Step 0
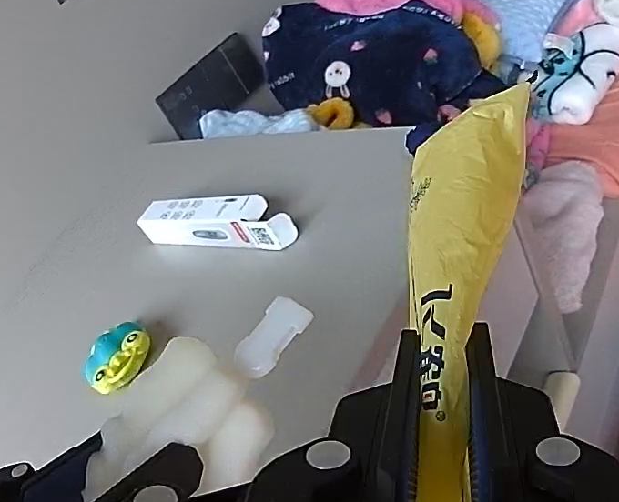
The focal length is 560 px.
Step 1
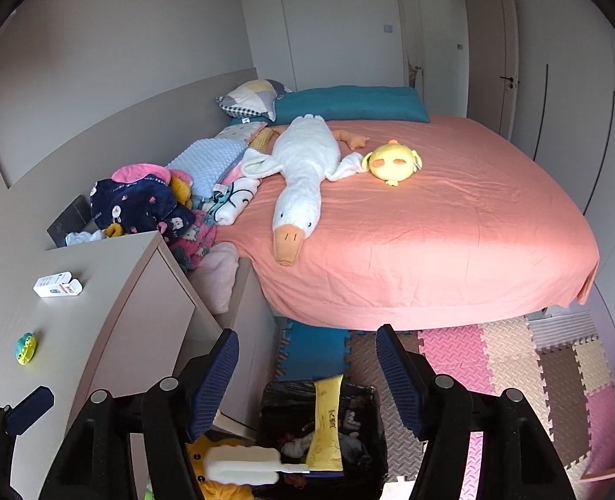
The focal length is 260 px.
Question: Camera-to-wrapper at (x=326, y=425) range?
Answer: 26.0 centimeters

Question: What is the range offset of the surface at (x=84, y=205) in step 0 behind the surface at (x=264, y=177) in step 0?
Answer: 18.7 centimeters

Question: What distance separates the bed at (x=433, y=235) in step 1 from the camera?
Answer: 69.3 centimeters

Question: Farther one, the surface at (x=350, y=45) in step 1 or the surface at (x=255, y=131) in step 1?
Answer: the surface at (x=350, y=45) in step 1

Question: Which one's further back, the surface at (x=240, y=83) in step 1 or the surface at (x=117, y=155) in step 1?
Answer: the surface at (x=240, y=83) in step 1

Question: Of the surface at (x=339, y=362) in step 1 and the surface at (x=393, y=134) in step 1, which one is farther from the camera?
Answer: the surface at (x=393, y=134) in step 1

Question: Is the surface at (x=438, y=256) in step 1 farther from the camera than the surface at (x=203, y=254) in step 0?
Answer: yep

